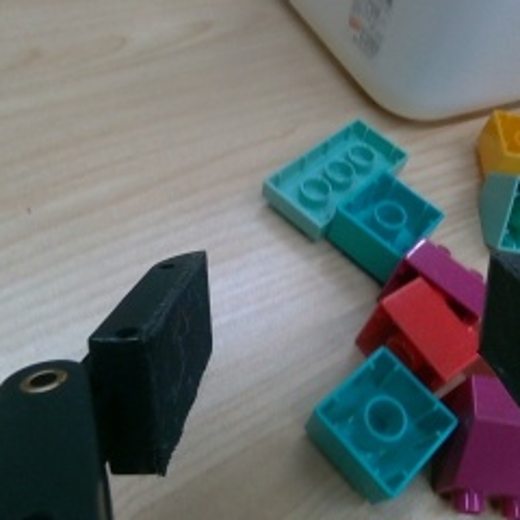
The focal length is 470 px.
[request] Give me the range from the camera to the teal brick at (382, 421). Answer in millimetres. No need to be exact. Format: JSON
[reply] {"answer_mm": 145}
[request] What distance separates the teal brick at (382, 421) from the red brick at (421, 326)? Answer in millimetres. No need to be exact. Format: JSON
[reply] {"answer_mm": 32}
[request] Tell me if the teal brick at (382, 421) would slide into a 20 mm opening without touching the sides. Format: JSON
[reply] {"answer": false}
